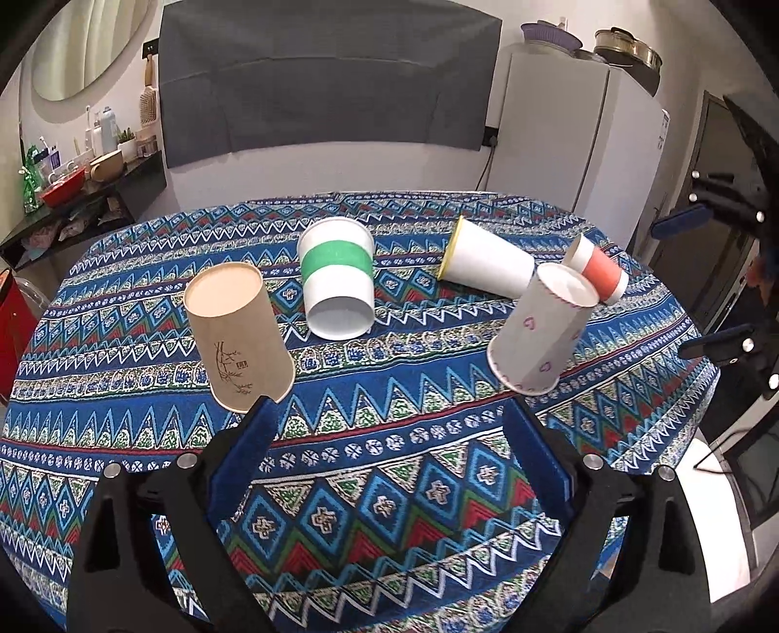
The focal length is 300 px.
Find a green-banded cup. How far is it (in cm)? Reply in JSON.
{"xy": [337, 285], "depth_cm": 21.5}
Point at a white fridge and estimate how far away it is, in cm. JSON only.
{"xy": [575, 137], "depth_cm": 67.7}
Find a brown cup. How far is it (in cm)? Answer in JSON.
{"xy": [239, 336], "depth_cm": 15.1}
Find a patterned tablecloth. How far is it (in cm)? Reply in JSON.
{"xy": [390, 438], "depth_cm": 18.8}
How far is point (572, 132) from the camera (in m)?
0.680
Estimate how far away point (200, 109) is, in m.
0.613
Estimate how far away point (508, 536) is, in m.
0.138
